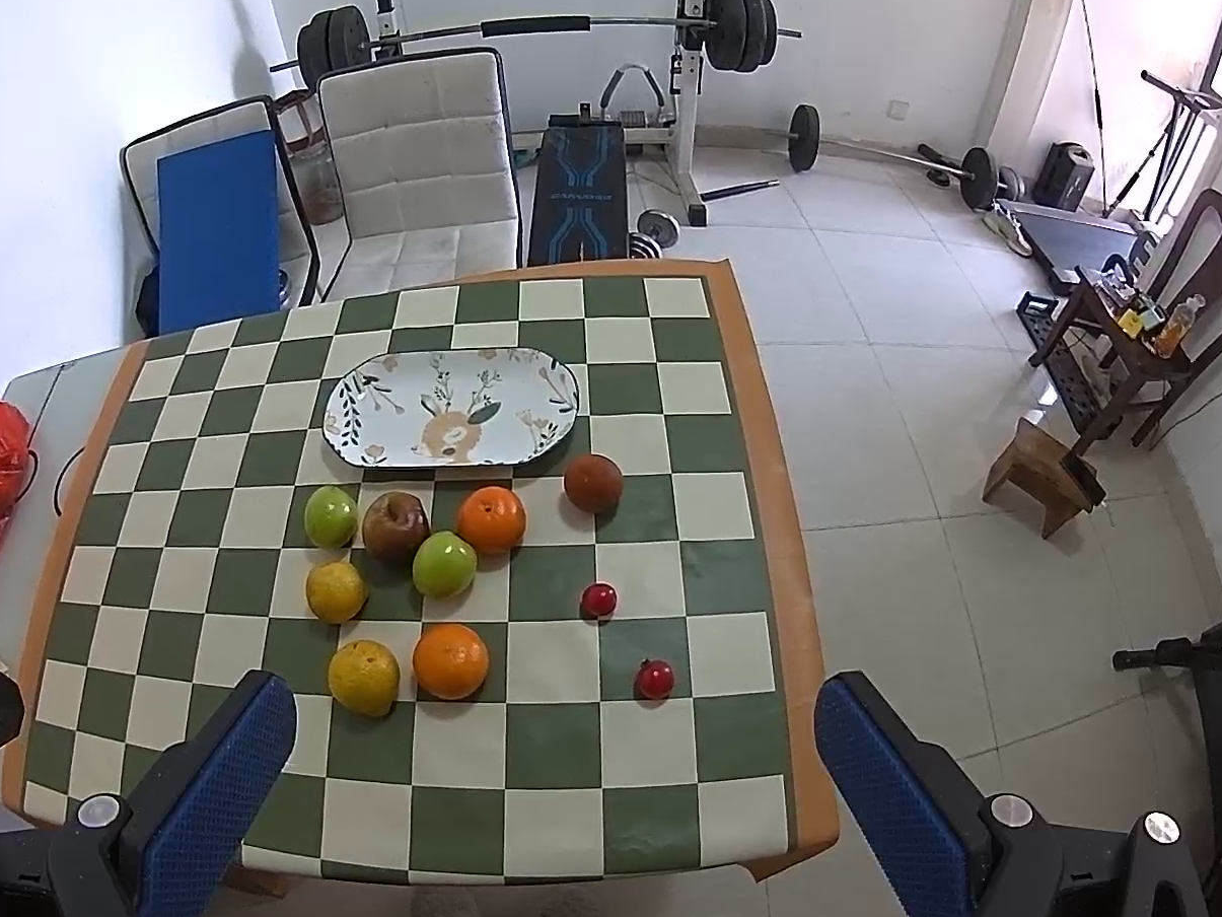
closest to cam between the checkered cloth and the oval plate? Answer in a sentence.
Answer:
The checkered cloth is nearer.
what length is the oval plate
Roughly is fine. Tell me briefly.
Answer:
0.28 meters.
In three-dimensional space, how far apart are the red fruit at [657, 675] and the oval plate at [465, 405]? Roughly is fine. Answer in a sentence.
Answer:
It comes to 0.35 meters.
